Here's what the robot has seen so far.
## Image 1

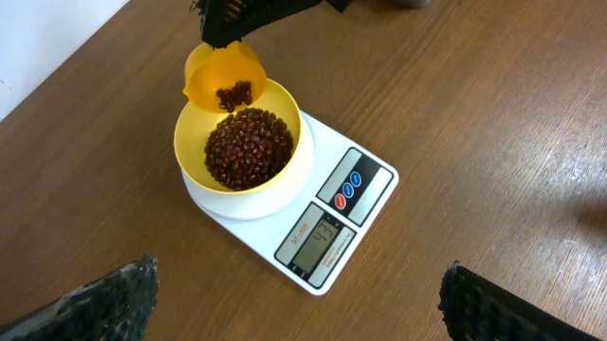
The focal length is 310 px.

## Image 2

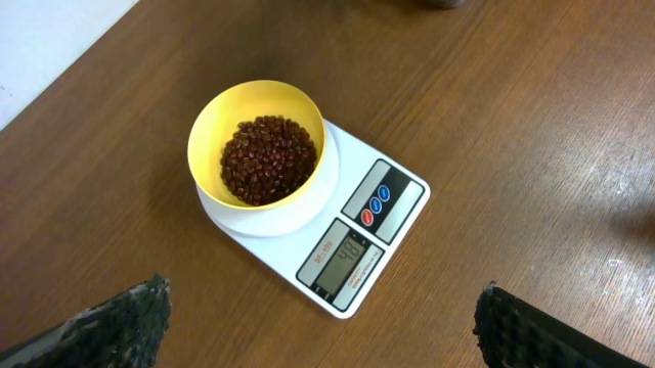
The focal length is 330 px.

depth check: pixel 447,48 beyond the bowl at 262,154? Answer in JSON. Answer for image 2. {"answer": true}
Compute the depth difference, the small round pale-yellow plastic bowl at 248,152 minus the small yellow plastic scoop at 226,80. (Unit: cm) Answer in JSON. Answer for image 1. {"answer_cm": 6.6}
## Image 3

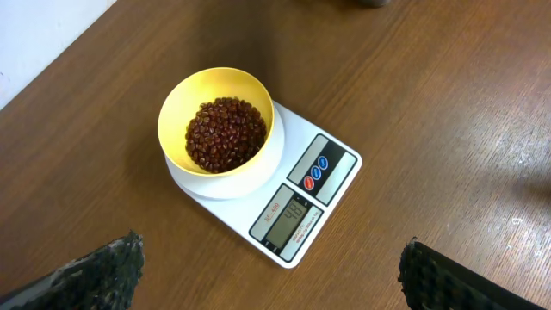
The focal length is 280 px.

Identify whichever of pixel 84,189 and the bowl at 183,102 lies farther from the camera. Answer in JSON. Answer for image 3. {"answer": "pixel 84,189"}
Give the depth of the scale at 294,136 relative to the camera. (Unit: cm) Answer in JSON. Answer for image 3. {"answer_cm": 33.3}
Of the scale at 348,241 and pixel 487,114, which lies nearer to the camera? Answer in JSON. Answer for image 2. {"answer": "scale at 348,241"}
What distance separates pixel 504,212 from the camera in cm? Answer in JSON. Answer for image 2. {"answer_cm": 32.4}
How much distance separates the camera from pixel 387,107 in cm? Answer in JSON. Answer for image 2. {"answer_cm": 37.4}
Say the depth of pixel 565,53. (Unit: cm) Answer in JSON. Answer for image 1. {"answer_cm": 36.7}
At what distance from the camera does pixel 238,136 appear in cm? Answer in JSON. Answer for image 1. {"answer_cm": 31.7}
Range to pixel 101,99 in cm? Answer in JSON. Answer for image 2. {"answer_cm": 41.9}
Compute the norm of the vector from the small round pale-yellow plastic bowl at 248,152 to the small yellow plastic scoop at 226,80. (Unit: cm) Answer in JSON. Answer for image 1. {"answer_cm": 8.4}
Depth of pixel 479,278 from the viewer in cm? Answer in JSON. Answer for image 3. {"answer_cm": 6.8}
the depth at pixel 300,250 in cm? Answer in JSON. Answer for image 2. {"answer_cm": 30.9}
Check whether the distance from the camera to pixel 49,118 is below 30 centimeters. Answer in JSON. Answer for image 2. {"answer": false}
